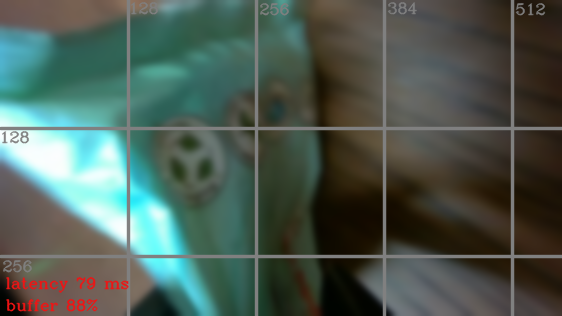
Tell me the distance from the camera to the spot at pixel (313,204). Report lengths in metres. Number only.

0.117

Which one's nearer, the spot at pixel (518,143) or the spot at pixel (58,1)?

spot at pixel (518,143)

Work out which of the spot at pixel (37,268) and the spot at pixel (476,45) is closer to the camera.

spot at pixel (476,45)

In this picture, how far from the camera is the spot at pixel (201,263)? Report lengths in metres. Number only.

0.069

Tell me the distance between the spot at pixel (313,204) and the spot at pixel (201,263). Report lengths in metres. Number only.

0.055

